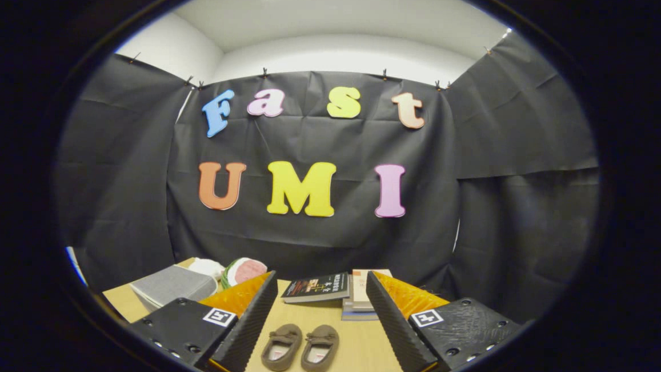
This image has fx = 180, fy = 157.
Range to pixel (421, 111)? Depth: 97.4 centimetres.
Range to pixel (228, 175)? Depth: 99.4 centimetres.
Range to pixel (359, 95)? Depth: 100.3 centimetres.
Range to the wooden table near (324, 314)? Depth: 51.3 centimetres.
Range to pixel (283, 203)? Depth: 95.6 centimetres.
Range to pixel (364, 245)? Depth: 90.5 centimetres.
